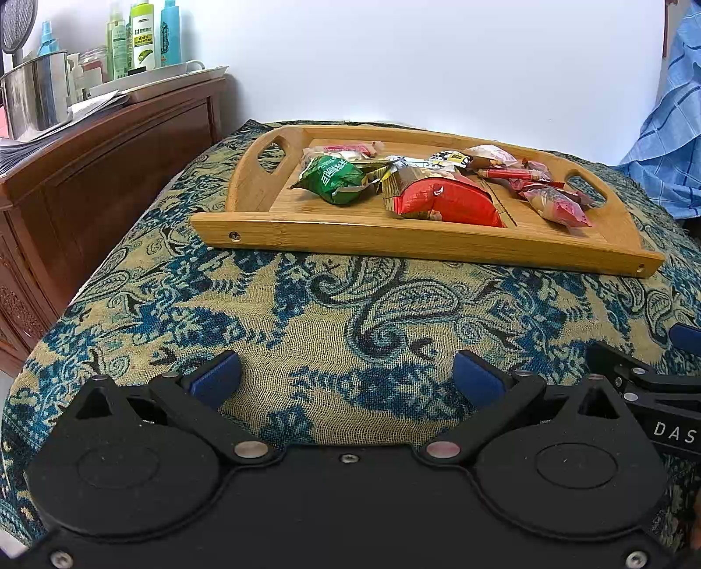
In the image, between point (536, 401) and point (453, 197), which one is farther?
point (453, 197)

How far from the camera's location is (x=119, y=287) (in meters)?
0.193

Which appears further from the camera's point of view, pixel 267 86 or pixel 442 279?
pixel 267 86

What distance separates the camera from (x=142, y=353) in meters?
0.152

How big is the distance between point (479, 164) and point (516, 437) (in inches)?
11.65

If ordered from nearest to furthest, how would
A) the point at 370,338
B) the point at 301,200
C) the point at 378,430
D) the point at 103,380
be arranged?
the point at 103,380 < the point at 378,430 < the point at 370,338 < the point at 301,200

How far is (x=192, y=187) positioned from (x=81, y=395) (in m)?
0.300

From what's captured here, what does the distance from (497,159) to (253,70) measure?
495 mm

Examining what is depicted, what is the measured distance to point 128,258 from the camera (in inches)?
8.76

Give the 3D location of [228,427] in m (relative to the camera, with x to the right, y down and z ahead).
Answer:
(-0.028, 0.035, 0.066)

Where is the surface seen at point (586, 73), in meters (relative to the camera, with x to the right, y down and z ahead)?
(0.513, -0.440, 0.459)

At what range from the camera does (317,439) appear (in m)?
0.122

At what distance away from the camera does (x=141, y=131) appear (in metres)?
0.308

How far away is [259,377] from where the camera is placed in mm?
144

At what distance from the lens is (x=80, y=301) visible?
186mm

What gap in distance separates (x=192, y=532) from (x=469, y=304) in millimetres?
170

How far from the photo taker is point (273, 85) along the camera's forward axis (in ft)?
1.817

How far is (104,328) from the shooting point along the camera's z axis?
0.540ft

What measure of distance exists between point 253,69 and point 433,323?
24.17 inches

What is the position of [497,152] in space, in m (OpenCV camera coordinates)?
(0.169, -0.141, 0.326)

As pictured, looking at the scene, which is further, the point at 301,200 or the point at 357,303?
the point at 301,200

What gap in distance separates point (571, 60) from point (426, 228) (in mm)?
652

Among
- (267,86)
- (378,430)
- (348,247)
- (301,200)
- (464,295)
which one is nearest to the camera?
(378,430)
